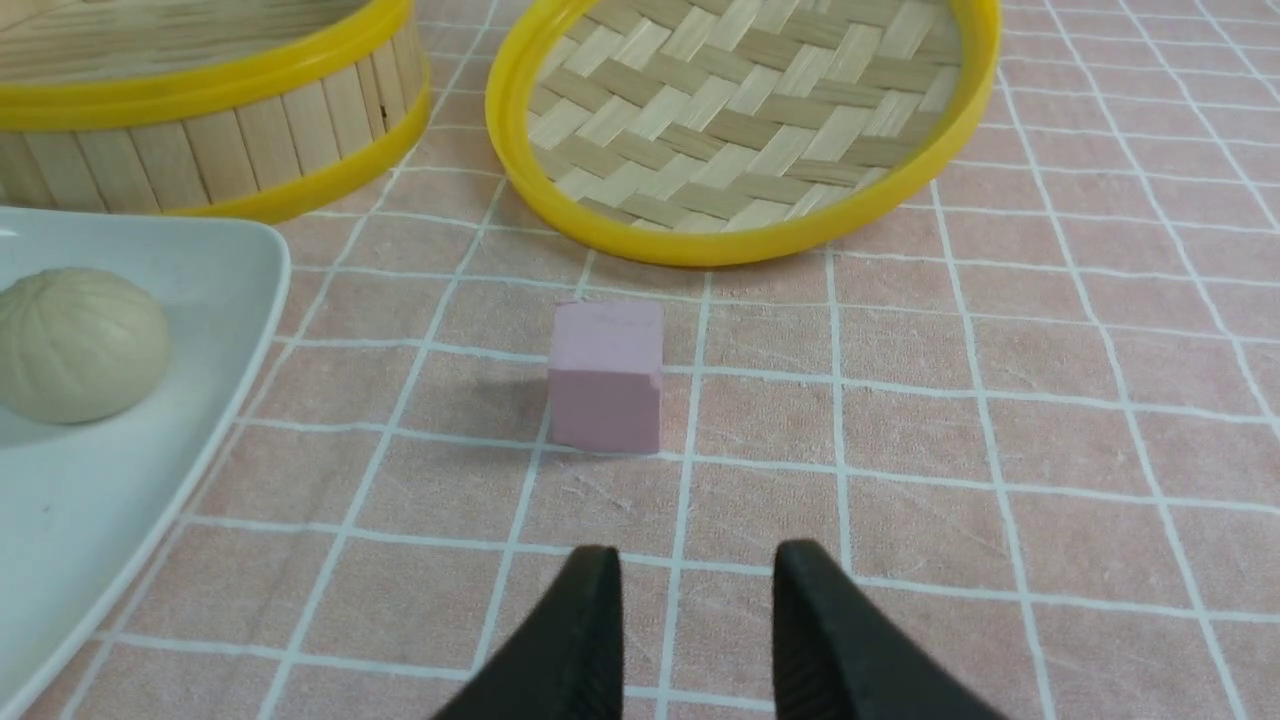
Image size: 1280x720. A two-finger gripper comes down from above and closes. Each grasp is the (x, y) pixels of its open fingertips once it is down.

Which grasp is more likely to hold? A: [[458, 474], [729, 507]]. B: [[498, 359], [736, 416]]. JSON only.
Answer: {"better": "B", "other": "misses"}

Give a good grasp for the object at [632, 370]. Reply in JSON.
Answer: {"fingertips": [[522, 396], [693, 399]]}

